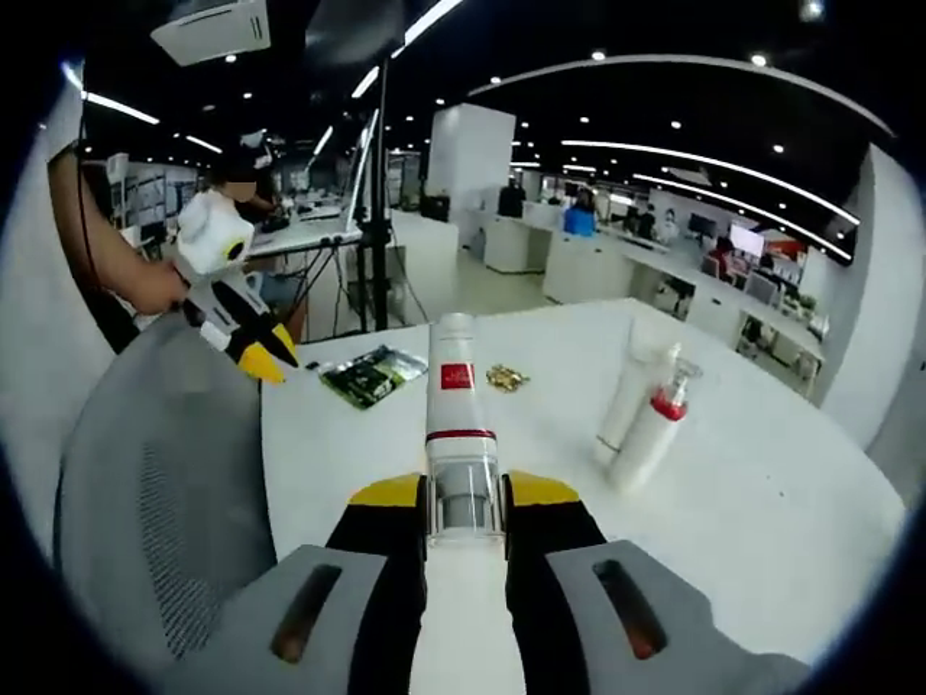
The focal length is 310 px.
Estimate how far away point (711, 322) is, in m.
1.651
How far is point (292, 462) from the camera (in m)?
0.284
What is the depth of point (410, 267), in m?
2.027
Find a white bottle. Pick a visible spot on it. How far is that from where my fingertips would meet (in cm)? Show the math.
Where the fingertips would meet: pixel (490, 466), depth ~ 12.8 cm
White bottle: pixel (460, 448), depth ~ 11.2 cm
Forward = object depth - fingertip depth = 11.2 - 12.8 = -1.6 cm
Right of the fingertips ~ -1.3 cm
Down from the fingertips ~ -1.5 cm
Total distance = sqrt(forward**2 + right**2 + down**2) = sqrt((-1.6)**2 + (-1.3)**2 + (-1.5)**2) = 2.5 cm
